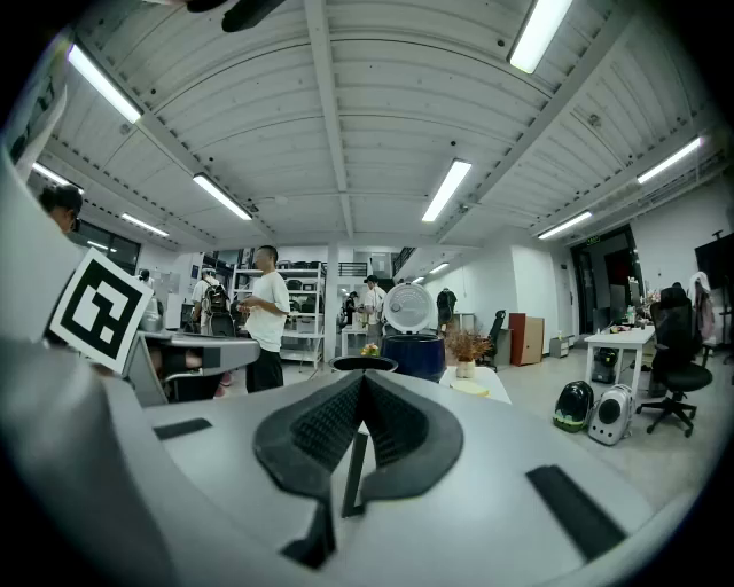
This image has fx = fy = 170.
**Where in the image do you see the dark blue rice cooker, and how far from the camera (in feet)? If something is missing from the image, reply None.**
(413,353), 2.0 ft

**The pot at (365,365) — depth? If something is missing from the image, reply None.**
2.1 ft.

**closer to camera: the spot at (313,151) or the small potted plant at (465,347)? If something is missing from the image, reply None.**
The small potted plant at (465,347).

